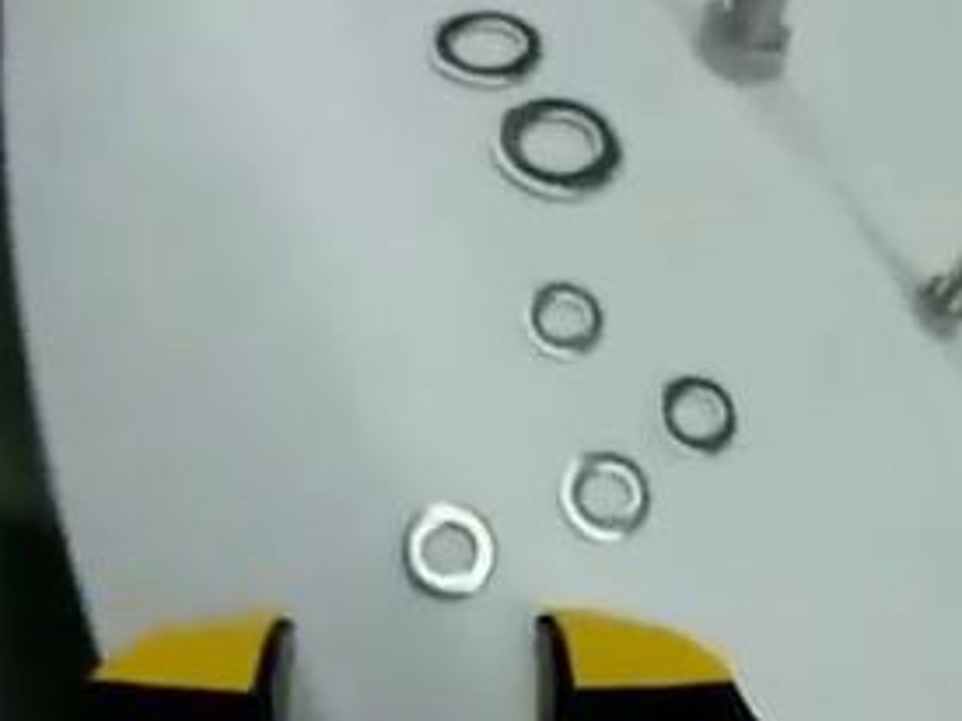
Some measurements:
**Question:** Width across the small washer at pixel (442, 523), please. Report lengths in cm. Answer in JSON.
**Answer:** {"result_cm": 1.8}

**Question:** Guess how far the small washer at pixel (442, 523) is from the lens. Report lengths in cm. Answer in JSON.
**Answer:** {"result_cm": 14.9}

